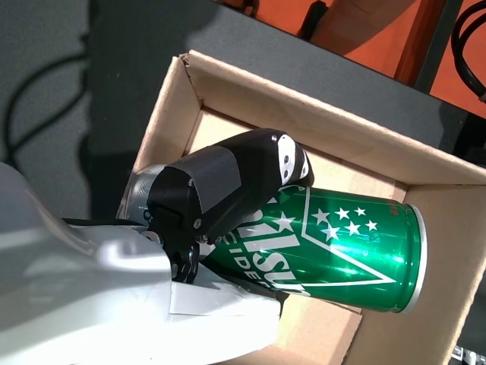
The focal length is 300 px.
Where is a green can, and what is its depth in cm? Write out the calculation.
Location: (348, 249)
Opposite edges: (240, 226), (425, 263)
Size in the image = √((425 - 240)² + (263 - 226)²) = 189 px
Real size ≈ 6.9 cm
Distance = focal length · real size / size in the image = 300 · 6.9 / 189 = 11.0 cm
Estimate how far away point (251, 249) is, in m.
0.118
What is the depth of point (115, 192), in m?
0.251
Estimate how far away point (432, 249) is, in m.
0.203
